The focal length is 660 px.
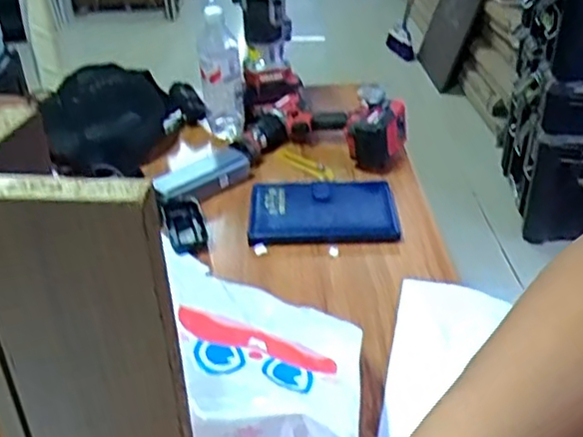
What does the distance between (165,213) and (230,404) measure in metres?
0.46

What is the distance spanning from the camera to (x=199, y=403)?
1.747 ft

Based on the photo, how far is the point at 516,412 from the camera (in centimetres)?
29.4

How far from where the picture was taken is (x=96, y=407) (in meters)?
0.40

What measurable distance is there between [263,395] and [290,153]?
63.1 cm

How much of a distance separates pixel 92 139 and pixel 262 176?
0.28 m

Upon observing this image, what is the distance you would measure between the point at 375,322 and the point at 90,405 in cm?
42.6

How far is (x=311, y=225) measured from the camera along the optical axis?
3.035 ft

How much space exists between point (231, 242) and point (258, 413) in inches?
16.08

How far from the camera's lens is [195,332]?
1.878 feet

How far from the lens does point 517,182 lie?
2217mm

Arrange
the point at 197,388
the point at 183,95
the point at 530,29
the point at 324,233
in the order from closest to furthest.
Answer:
the point at 197,388, the point at 324,233, the point at 183,95, the point at 530,29

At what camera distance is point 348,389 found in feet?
1.85

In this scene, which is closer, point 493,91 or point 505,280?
point 505,280

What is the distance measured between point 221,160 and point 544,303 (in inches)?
29.13

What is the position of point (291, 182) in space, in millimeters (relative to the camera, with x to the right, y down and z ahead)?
(-1, -57, 1025)

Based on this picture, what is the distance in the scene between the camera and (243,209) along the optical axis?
39.97 inches

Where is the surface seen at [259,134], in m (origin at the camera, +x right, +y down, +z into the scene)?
(-0.055, -0.143, 1.123)

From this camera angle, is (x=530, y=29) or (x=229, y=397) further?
(x=530, y=29)

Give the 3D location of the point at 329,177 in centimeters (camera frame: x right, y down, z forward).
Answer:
(6.2, -6.7, 106.2)

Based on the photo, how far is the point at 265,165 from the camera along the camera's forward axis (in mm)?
1081

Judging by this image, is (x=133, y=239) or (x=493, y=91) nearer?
(x=133, y=239)

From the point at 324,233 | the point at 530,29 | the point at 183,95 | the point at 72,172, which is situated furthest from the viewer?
the point at 530,29
